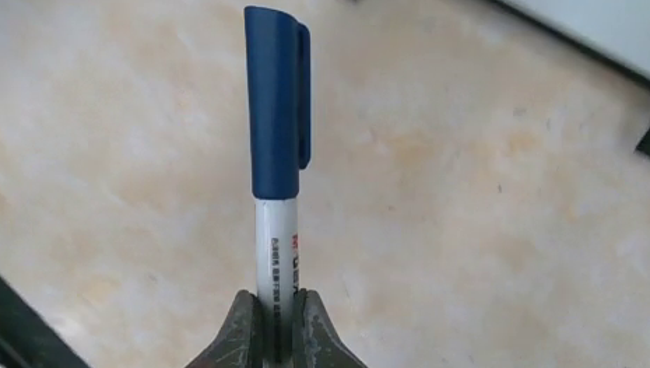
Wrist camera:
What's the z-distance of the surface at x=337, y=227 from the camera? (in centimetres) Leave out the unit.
28.0
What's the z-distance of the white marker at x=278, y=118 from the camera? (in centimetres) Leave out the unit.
13.2
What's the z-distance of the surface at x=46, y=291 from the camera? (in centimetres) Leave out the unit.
29.7
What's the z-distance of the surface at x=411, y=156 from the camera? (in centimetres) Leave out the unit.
28.2
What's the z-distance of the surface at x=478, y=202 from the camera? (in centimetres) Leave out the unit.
27.2
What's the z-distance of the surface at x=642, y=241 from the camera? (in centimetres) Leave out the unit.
25.7
